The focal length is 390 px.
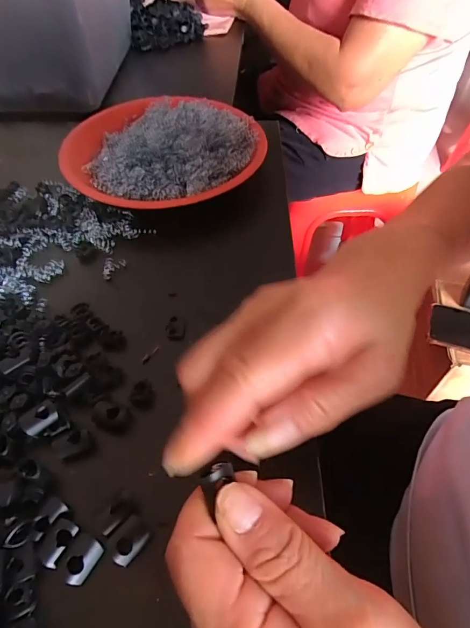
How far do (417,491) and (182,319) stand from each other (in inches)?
9.38

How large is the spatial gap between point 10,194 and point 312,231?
689 millimetres

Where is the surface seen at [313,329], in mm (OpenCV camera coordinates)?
(30, 6, 152)

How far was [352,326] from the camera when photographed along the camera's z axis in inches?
6.27

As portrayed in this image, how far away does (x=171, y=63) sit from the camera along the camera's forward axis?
0.670 meters

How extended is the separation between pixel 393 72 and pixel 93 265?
0.577 metres

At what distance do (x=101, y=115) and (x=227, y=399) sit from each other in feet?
1.310

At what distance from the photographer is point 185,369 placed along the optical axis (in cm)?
16.7

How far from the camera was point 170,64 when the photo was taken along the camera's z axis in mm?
668

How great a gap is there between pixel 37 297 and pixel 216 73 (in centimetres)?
57.5

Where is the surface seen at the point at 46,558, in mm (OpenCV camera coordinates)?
(-89, 115, 187)

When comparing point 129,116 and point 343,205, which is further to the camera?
point 343,205

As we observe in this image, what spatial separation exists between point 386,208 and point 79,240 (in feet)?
2.465

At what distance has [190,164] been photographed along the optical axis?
13.46 inches

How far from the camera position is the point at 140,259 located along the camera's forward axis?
0.330m

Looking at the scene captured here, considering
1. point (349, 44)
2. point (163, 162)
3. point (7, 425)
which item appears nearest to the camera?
point (7, 425)

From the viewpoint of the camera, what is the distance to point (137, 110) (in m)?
0.437

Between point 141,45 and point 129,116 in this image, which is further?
point 141,45

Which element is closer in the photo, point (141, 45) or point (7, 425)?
point (7, 425)

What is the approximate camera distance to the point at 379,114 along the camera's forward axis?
712mm

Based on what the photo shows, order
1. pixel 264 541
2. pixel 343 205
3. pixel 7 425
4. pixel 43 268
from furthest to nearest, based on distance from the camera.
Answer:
pixel 343 205 → pixel 43 268 → pixel 7 425 → pixel 264 541

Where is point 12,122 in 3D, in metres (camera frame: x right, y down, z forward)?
(-0.283, -0.242, 0.500)

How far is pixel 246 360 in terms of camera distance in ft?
0.494
